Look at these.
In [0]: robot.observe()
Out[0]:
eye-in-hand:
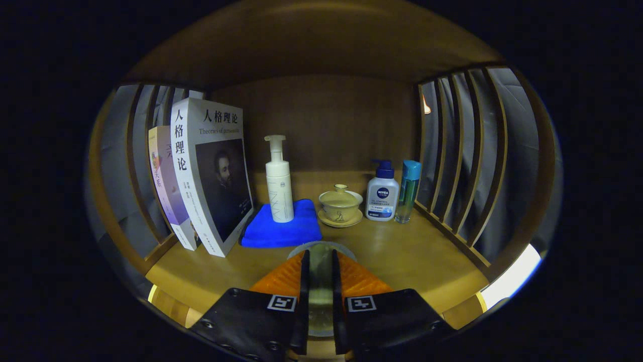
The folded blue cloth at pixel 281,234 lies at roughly 25 centimetres from the camera.
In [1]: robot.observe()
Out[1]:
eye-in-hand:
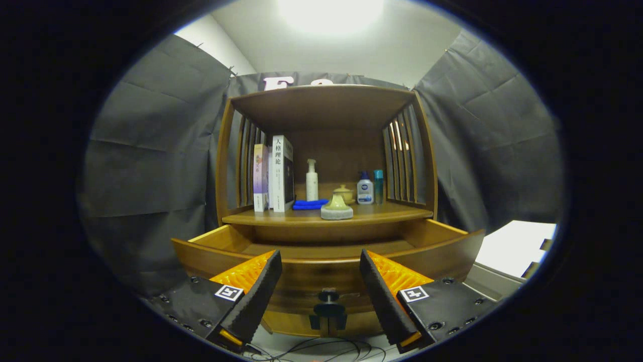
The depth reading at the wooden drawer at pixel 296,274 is 14 centimetres.
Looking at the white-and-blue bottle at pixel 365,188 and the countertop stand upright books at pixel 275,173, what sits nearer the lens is the countertop stand upright books.
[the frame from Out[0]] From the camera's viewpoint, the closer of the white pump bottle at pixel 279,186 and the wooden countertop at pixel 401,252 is the wooden countertop.
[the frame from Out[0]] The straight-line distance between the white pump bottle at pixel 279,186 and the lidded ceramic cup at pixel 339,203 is 11 centimetres.
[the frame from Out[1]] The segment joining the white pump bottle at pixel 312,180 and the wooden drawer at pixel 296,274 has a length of 47 centimetres.
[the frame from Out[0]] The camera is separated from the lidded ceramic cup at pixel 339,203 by 27 centimetres.
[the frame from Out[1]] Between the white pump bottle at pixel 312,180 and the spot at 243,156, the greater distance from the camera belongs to the white pump bottle at pixel 312,180.
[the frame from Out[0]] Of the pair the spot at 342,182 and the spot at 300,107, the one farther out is the spot at 342,182.
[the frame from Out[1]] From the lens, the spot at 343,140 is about 69 centimetres away.
